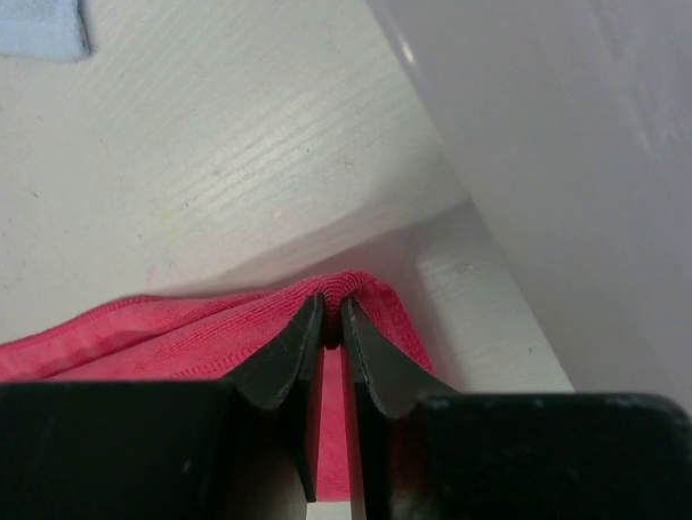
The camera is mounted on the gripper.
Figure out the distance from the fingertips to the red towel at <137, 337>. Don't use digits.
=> one hundred thirty-eight millimetres
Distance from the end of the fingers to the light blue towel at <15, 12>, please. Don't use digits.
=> one hundred sixty-six millimetres
